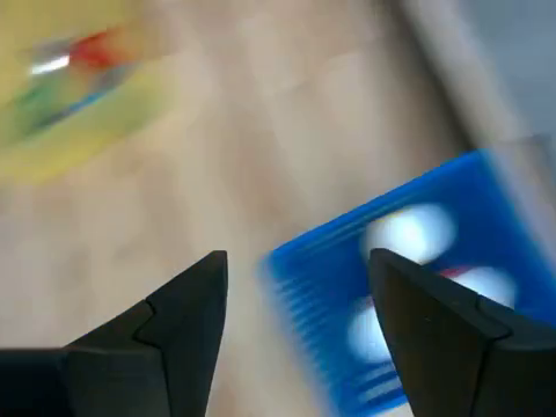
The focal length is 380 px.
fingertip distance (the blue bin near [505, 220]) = 0.178 metres
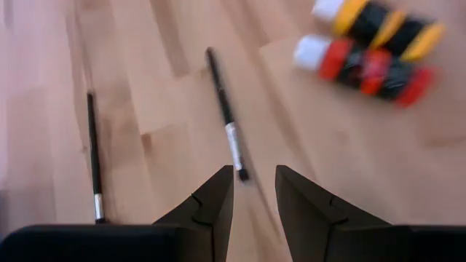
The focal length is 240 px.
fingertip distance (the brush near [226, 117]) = 0.105 metres
